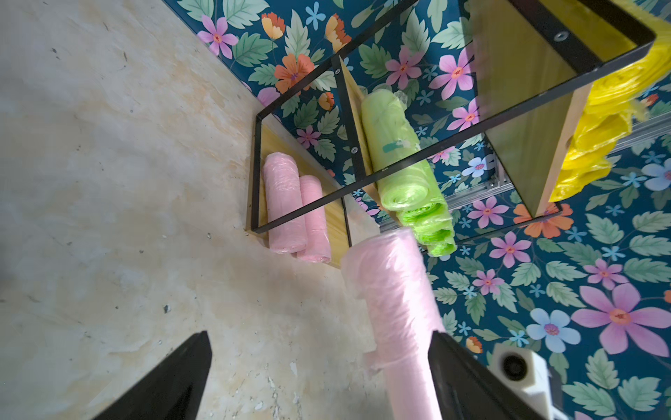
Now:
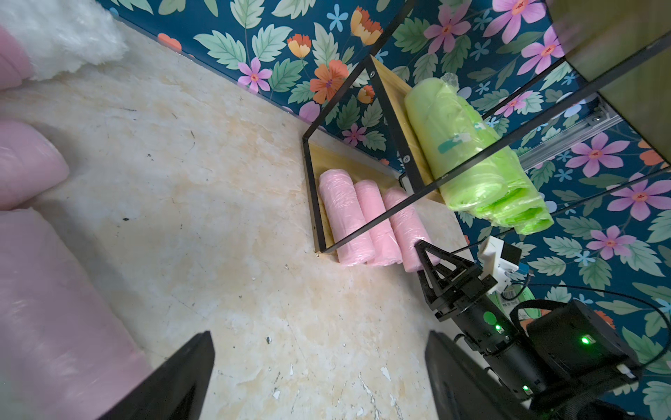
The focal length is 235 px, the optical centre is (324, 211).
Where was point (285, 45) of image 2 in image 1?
[258, 19]
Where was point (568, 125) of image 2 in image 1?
[473, 184]
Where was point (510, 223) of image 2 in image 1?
[425, 241]
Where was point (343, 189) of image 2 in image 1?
[288, 174]
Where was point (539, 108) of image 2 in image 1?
[457, 163]
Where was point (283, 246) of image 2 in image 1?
[209, 213]
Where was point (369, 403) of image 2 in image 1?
[270, 397]
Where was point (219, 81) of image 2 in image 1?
[175, 21]
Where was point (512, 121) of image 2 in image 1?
[437, 169]
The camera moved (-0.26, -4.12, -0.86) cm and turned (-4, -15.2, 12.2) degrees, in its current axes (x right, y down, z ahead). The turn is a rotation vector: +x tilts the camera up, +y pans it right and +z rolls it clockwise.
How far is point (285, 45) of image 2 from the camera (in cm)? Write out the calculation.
Same point in image 1: (258, 19)
Lens distortion: small, but non-square pixels can throw off triangulation
Estimated depth ≈ 39.5 cm
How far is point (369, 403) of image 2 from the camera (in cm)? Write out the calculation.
Same point in image 1: (270, 397)
Lens distortion: small, but non-square pixels can throw off triangulation
Estimated depth ≈ 28.6 cm
